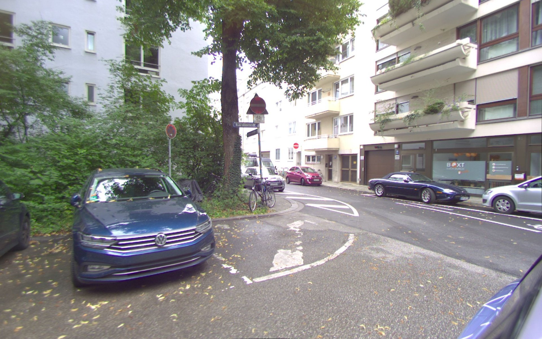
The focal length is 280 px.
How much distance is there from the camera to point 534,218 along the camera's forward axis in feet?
27.4

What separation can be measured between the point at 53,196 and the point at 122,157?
1.95 meters

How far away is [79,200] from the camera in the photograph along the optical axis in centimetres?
424

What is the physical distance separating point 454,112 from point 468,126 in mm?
1128

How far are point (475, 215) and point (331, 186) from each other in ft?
39.9

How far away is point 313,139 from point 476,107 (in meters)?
12.2

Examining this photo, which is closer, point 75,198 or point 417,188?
point 75,198

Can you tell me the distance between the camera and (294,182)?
24277 millimetres

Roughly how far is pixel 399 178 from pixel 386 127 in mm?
4169

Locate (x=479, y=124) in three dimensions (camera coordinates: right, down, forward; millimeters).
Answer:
(10061, -1912, 13291)

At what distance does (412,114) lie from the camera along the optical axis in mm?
14418

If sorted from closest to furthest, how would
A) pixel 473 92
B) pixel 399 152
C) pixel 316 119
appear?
pixel 473 92
pixel 399 152
pixel 316 119

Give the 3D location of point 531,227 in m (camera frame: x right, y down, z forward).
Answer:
(6.51, 1.45, 6.91)

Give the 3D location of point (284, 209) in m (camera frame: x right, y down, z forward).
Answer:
(0.59, 1.43, 9.58)

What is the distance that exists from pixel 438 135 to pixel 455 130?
91 centimetres

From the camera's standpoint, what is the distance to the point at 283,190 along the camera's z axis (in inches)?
649

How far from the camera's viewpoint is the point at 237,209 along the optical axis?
8986 millimetres

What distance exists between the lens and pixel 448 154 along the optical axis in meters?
16.0

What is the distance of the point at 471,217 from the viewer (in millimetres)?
8051

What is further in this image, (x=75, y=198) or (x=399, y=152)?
(x=399, y=152)

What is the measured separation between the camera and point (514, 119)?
39.6 ft

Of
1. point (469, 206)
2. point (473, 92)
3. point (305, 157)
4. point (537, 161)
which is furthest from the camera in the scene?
point (305, 157)

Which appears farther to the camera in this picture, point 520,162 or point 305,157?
point 305,157
